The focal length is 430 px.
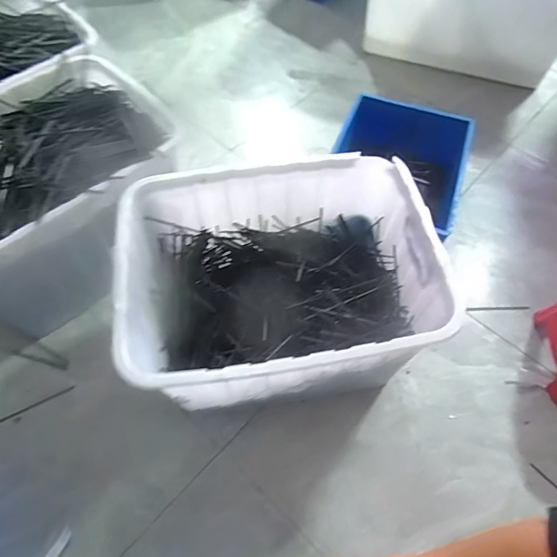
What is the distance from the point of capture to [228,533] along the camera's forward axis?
3.303ft

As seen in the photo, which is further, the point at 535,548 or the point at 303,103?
the point at 303,103

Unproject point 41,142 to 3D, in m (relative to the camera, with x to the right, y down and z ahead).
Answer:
(-0.620, -0.356, 1.128)

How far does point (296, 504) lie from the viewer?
104.1 centimetres

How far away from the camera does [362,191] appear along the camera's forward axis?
3.928 feet

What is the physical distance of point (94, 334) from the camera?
128.5 cm

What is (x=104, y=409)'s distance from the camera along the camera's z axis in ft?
4.011

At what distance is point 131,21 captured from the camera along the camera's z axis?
2.150 meters

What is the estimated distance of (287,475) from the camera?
41.86 inches

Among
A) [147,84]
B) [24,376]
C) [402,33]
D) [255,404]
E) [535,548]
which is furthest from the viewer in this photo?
[402,33]

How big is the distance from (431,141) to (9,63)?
1.343 meters

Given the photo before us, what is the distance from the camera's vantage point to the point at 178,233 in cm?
116.7

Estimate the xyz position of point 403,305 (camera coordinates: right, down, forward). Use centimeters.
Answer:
(32.1, 6.8, 110.7)

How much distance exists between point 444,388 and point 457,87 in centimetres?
127.8

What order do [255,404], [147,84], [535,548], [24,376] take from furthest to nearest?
[147,84] > [24,376] > [255,404] > [535,548]

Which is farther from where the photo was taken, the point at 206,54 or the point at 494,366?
the point at 206,54

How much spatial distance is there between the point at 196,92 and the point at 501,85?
1.281 m

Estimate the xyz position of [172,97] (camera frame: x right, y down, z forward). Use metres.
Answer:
(-0.436, -0.745, 1.776)

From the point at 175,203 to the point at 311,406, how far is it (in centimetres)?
62.8

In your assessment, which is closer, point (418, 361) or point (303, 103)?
point (418, 361)

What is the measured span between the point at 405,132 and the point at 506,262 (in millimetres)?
569

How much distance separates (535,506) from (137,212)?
122.2 cm

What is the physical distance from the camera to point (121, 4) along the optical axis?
211.9 centimetres
